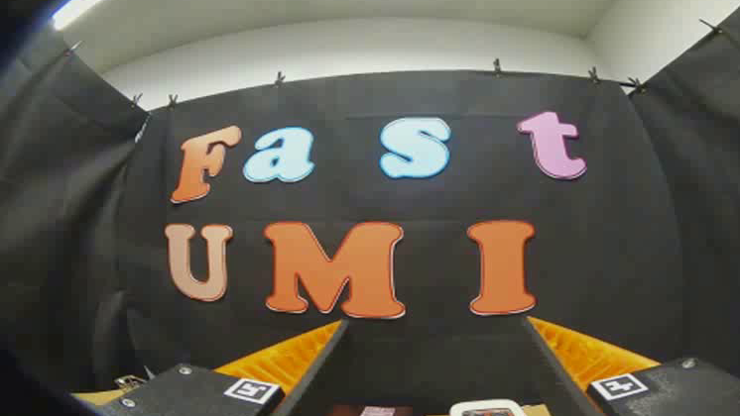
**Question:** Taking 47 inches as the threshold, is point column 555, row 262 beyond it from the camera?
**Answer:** no

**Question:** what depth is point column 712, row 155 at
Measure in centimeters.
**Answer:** The estimated depth of point column 712, row 155 from the camera is 47.4 centimeters.

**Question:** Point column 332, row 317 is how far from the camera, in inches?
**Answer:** In this image, the depth of point column 332, row 317 is roughly 29.1 inches.

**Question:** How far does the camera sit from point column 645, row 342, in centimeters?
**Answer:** From the viewpoint of this photo, point column 645, row 342 is 55.0 centimeters away.

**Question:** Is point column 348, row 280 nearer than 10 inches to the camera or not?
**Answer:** no

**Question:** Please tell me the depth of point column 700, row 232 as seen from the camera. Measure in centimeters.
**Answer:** Along the camera's viewing axis, point column 700, row 232 is 51.4 centimeters out.

